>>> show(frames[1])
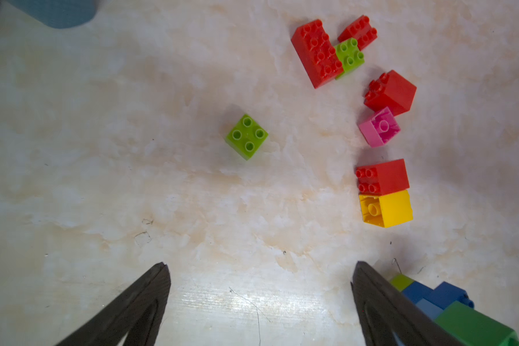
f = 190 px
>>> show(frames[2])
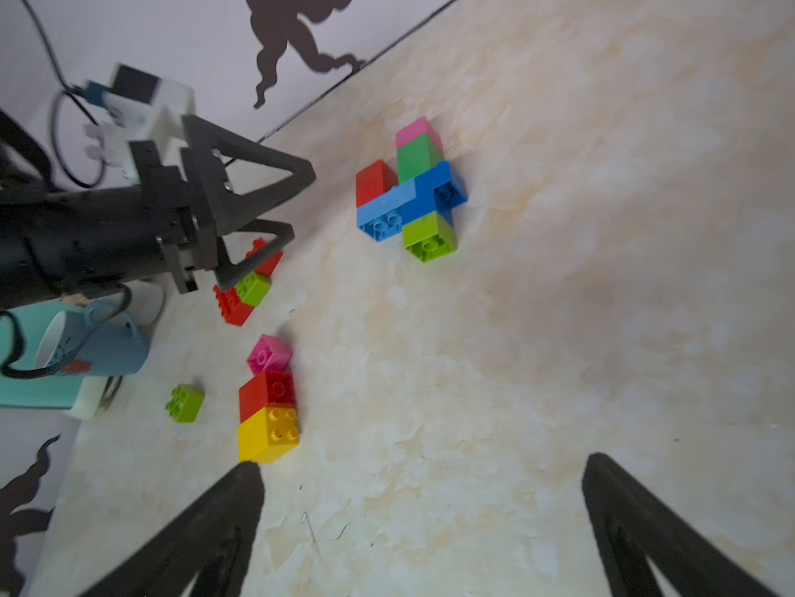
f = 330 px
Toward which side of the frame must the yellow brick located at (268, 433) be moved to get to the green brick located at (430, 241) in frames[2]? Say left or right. Right.
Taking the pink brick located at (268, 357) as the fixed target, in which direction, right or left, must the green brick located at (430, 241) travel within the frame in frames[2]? Left.
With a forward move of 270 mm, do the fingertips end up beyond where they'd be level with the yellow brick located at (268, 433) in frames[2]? Yes.
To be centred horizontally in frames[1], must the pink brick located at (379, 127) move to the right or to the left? Left.
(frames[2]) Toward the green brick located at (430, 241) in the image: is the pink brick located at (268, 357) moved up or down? Up.
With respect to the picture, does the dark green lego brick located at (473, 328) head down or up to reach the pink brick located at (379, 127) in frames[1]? Up.
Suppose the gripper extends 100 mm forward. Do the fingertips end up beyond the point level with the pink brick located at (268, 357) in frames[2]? No.
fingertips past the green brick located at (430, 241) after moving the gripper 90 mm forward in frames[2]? No.
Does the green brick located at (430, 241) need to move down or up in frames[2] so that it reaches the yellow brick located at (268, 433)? Down.
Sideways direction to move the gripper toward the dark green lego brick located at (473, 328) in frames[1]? Right.
